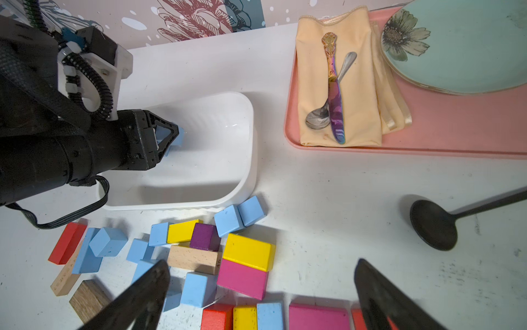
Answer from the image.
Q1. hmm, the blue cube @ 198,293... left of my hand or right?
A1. left

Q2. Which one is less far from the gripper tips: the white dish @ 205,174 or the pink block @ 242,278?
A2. the pink block

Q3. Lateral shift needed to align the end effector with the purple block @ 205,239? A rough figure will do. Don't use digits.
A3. left by seven centimetres

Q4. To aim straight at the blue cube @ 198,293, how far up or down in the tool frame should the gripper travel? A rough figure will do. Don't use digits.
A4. down by thirteen centimetres

